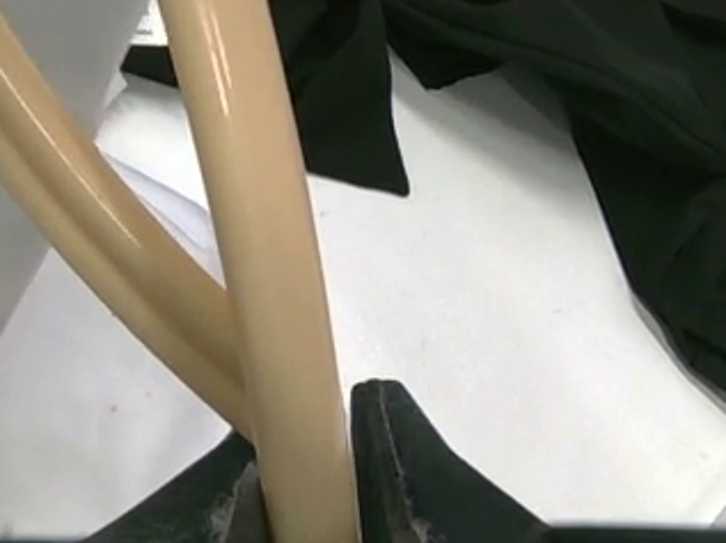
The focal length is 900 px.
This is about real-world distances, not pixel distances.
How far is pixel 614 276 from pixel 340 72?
155 millimetres

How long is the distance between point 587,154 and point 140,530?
0.382 m

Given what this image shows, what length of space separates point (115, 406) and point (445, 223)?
163 mm

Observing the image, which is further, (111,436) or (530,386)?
(530,386)

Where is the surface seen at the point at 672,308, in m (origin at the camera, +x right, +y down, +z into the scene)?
(0.137, 0.016, 0.401)

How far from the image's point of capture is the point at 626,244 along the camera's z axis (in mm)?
413

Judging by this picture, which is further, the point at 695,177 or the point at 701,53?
the point at 701,53

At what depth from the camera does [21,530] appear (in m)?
0.276

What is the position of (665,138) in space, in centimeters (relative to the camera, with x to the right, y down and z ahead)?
(12.9, -5.7, 38.6)

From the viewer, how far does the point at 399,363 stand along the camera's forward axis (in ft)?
1.151

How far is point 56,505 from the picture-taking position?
0.282m

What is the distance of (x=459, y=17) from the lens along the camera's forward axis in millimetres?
376

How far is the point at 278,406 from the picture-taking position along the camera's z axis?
0.080 metres

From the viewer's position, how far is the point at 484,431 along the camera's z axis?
0.350m

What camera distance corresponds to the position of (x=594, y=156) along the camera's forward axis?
0.431 metres

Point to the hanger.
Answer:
[232,90]
